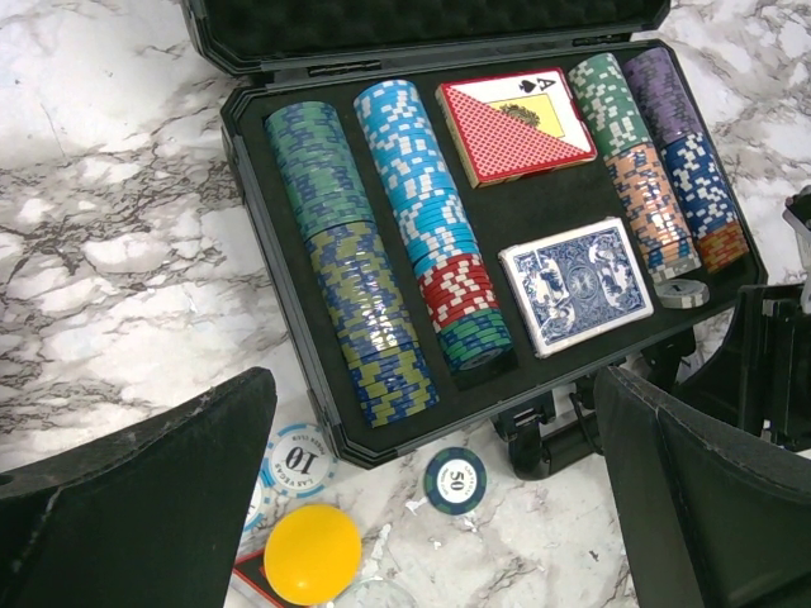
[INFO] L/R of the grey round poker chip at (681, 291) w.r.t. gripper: right
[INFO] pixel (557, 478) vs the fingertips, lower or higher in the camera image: lower
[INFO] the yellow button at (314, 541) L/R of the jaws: left
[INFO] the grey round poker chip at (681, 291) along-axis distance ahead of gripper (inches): 6
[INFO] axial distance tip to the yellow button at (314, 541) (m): 0.01
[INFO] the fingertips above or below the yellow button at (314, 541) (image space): above
